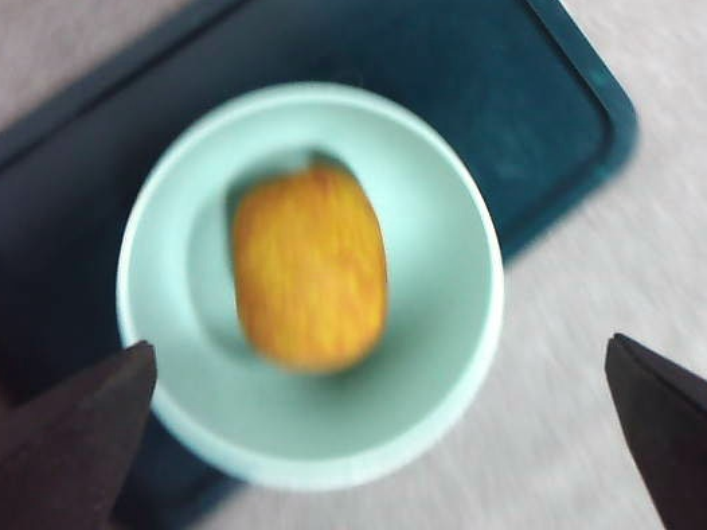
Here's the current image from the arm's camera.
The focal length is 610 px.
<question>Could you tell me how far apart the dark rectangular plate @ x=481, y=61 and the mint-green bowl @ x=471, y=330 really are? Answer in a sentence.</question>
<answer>Measured point to point, the dark rectangular plate @ x=481, y=61 and the mint-green bowl @ x=471, y=330 are 12.0 cm apart.</answer>
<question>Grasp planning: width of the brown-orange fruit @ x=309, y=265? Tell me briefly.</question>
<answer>The brown-orange fruit @ x=309, y=265 measures 5.3 cm across.</answer>
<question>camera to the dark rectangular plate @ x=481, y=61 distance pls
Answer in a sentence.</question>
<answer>The dark rectangular plate @ x=481, y=61 has a depth from the camera of 26.6 cm.</answer>
